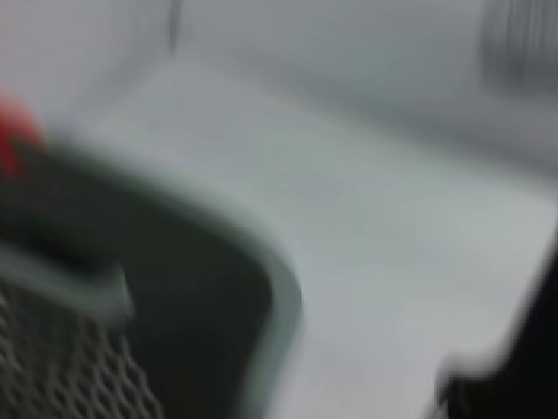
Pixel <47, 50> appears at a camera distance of 609 millimeters.
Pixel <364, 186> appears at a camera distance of 651 millimeters.
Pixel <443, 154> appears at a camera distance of 707 millimeters.
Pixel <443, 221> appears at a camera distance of 639 millimeters.
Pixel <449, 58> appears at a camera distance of 752 millimeters.
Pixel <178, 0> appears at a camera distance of 784 millimeters.
